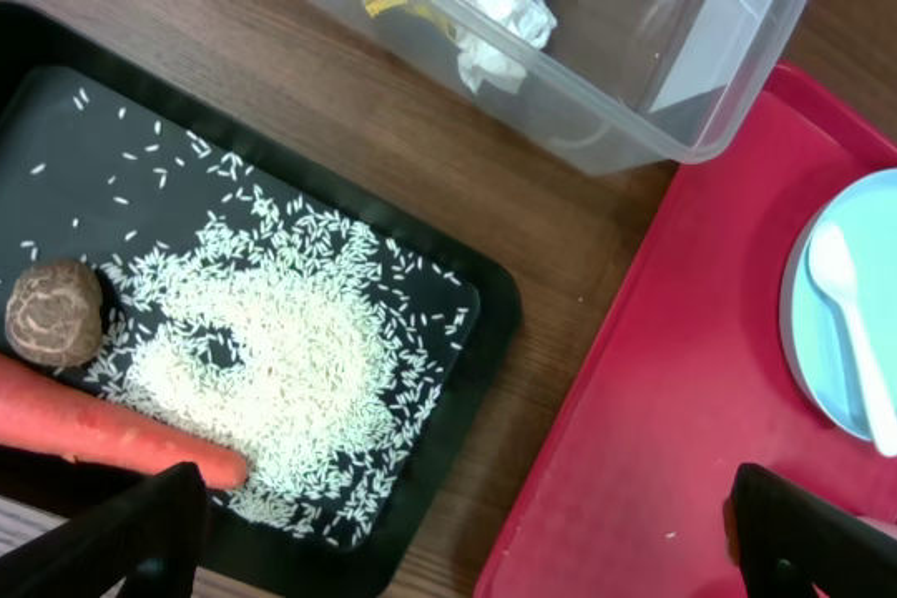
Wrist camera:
[request] Compared with the left side of the image, does the right side show less or more of the carrot?
[reply] Less
[request] Is the pixel column number of the black tray at pixel x=0, y=40 lower than that of the image's centre column?
[reply] Yes
[request] If I nudge the carrot horizontally to increase its separation from the gripper, does it move left or right?
[reply] Left
